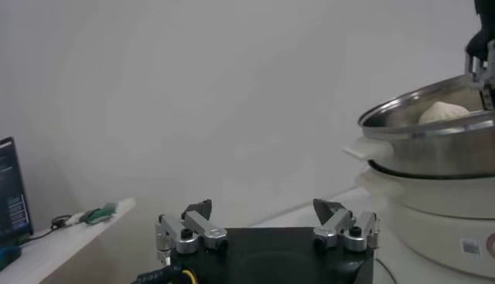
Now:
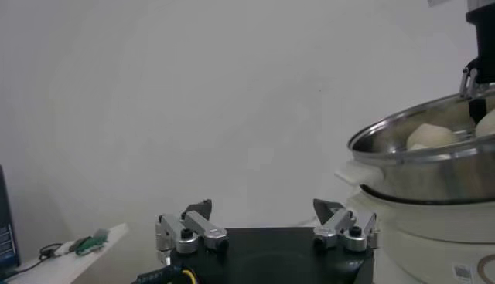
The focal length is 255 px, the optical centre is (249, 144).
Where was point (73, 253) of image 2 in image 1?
[83, 223]
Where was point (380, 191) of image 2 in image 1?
[390, 167]
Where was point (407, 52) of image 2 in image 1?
[423, 31]
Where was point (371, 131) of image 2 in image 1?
[383, 110]
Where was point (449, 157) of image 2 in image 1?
[463, 129]
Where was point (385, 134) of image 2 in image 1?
[397, 113]
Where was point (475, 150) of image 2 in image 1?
[491, 123]
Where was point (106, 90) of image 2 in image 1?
[114, 65]
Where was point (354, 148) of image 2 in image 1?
[365, 125]
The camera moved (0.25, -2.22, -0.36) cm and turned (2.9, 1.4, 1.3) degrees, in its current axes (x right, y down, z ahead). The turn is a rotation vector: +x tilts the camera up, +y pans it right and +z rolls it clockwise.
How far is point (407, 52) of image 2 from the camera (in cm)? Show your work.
Match in image 1: (423, 31)
Lens distortion: small
Without the rotation = (423, 31) rotated by (-2.9, -1.4, -1.3) degrees = (408, 44)
Shift in y = 44 - 52 = -8 px, too small to triangulate
Depth ≈ 65.5 cm
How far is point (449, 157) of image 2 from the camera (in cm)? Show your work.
Match in image 1: (463, 129)
Lens distortion: small
Without the rotation = (463, 129) rotated by (-2.9, -1.4, -1.3) degrees = (452, 137)
Shift in y = 137 - 157 = -20 px
Pixels from centre = 137 - 144 = -7 px
Depth = (focal length × move down - pixels from centre × move ahead) / shift = (255 × (-2.22) - (-7) × (-0.36)) / (-20) = (-566.1 - 2.52) / (-20) = -568.62 / (-20) = 28.4 cm
